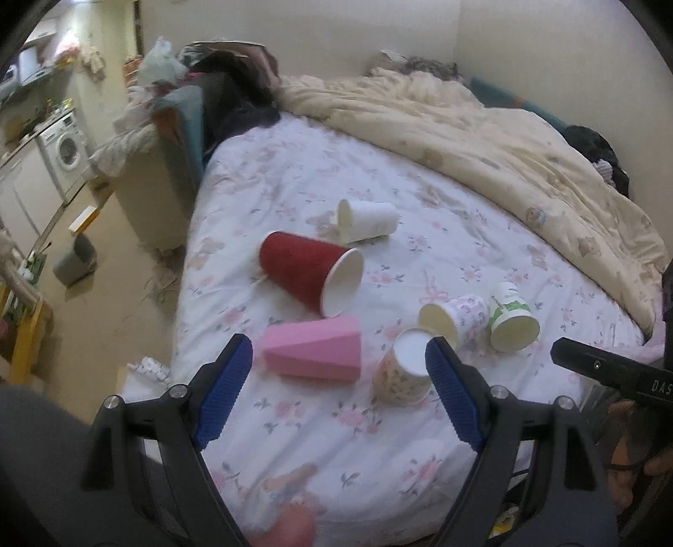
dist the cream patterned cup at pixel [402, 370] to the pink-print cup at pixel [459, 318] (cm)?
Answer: 9.6 centimetres
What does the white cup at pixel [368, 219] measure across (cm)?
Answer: 5.9 centimetres
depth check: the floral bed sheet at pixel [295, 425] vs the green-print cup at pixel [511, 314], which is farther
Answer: the green-print cup
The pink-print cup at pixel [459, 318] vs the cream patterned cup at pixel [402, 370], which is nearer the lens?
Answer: the cream patterned cup
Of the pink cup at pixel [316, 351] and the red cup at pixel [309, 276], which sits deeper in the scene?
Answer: the red cup
